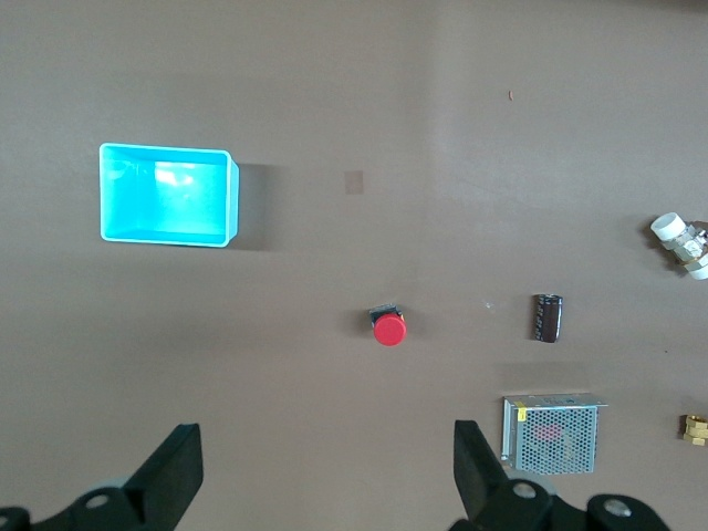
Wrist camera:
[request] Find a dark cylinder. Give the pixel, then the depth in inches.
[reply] (548, 318), 22 inches
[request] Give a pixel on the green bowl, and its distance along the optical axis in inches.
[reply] I can't see the green bowl here.
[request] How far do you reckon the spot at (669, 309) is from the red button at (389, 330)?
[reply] About 16 inches.
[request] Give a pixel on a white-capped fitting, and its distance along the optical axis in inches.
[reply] (682, 242), 22 inches
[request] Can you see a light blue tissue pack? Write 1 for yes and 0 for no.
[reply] 0
